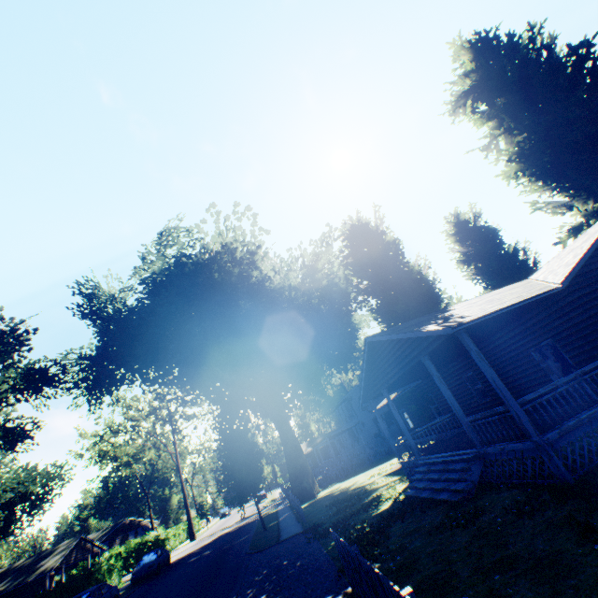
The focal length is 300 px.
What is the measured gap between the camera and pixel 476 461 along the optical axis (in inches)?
396

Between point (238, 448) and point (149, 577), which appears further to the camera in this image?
point (149, 577)

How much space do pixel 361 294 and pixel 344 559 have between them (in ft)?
66.1

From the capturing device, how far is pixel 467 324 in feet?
29.1

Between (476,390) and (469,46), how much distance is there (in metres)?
26.1

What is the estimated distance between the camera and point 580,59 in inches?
679

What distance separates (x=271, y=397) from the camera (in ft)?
106

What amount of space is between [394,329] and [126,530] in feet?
201

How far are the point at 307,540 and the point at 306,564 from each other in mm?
3598

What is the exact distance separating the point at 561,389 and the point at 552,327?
3965mm

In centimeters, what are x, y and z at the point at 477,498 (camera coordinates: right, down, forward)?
(551, 614, 920)

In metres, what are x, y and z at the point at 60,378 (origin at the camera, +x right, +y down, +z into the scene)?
(-19.46, 6.51, 24.38)

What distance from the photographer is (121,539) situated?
48312 millimetres

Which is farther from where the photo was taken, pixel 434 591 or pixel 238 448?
pixel 238 448

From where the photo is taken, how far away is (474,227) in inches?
1113

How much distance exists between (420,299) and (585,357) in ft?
42.3

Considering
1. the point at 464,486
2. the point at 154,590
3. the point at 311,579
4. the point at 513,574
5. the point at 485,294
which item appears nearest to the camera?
the point at 513,574

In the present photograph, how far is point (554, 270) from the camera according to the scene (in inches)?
486

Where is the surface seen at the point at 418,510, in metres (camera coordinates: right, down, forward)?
(4.23, 7.51, 10.61)

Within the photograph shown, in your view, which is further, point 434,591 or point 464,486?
point 464,486

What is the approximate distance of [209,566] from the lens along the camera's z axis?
17.7 meters

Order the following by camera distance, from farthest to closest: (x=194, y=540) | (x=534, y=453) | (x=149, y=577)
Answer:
1. (x=194, y=540)
2. (x=149, y=577)
3. (x=534, y=453)

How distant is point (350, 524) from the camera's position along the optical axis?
12812 mm
